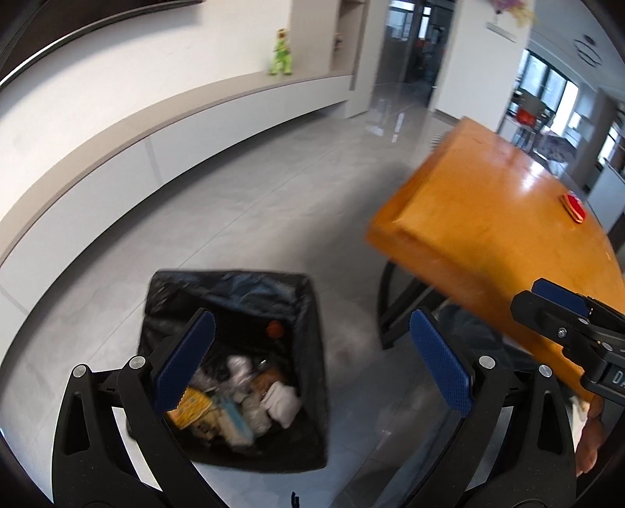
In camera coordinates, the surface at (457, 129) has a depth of 0.438 meters.
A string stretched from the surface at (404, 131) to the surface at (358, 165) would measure 0.742 meters.
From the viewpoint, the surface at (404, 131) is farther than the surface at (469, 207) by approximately 1.244 meters.
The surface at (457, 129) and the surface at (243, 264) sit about 0.664 meters from each other.
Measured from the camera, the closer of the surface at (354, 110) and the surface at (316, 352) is the surface at (316, 352).
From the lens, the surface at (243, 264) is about 0.666 meters away.
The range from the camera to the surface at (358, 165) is 1.065 meters.
